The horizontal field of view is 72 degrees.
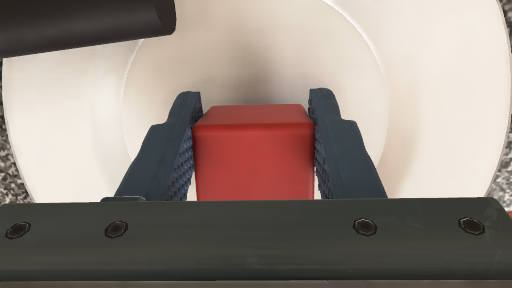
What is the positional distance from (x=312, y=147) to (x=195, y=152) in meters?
0.045

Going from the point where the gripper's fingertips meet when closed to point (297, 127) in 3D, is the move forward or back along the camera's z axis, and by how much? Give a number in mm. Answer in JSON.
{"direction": "back", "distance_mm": 30}

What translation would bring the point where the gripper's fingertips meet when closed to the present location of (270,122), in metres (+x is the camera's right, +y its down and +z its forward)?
(0.006, 0.008, -0.027)

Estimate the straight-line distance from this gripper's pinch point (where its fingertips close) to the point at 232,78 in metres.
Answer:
0.035

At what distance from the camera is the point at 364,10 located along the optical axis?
0.570ft

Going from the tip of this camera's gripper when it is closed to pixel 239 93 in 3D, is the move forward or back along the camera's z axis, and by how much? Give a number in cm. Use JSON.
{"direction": "forward", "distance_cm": 2.9}

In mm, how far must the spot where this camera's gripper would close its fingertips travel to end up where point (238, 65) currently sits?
37

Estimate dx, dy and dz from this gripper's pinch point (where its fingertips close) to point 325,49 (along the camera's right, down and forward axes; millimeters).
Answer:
(37, -33, 21)

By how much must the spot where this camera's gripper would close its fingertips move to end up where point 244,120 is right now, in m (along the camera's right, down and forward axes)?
(-0.004, 0.007, -0.022)

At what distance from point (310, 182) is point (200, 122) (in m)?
0.049

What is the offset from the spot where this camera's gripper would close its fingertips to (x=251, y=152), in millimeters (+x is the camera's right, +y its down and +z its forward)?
(-1, 19, -27)

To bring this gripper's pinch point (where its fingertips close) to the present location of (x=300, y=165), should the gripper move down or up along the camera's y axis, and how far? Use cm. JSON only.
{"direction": "down", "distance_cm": 2.4}

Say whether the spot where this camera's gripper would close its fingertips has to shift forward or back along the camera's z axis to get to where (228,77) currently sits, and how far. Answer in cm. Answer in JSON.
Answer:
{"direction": "forward", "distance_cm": 2.7}

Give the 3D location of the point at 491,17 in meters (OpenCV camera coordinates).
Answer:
(0.110, -0.059, 0.166)

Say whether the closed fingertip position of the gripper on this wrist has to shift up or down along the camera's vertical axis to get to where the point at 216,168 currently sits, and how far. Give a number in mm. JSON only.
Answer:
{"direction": "down", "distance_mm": 26}

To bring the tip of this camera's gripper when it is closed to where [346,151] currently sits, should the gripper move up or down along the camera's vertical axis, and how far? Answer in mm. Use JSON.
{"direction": "down", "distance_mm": 18}

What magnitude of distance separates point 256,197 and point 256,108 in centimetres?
4.5

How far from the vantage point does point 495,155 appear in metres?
0.184

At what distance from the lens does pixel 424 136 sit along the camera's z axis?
185 mm

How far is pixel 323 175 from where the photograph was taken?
11.7 cm
